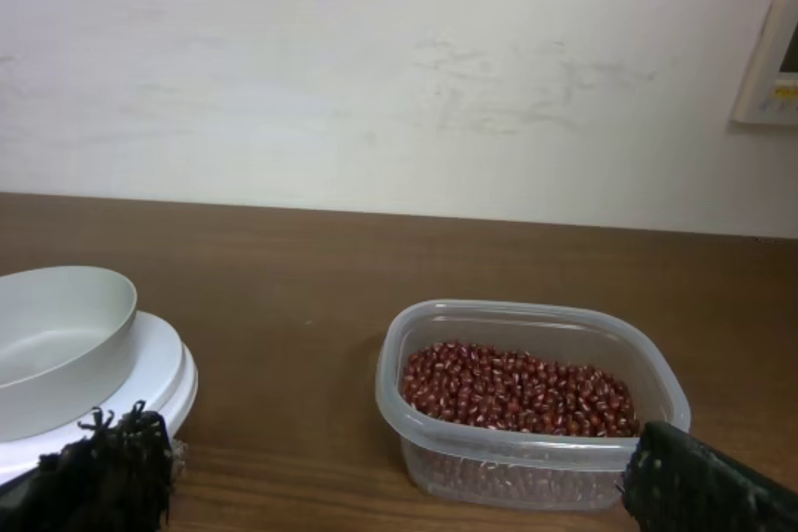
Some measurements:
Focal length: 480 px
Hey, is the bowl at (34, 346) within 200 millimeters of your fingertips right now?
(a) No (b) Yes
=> a
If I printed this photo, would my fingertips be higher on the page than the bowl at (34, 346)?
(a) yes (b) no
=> b
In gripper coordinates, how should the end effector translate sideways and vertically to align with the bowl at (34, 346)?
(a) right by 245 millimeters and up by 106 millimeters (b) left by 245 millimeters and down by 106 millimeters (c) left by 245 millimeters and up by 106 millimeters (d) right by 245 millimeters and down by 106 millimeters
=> b
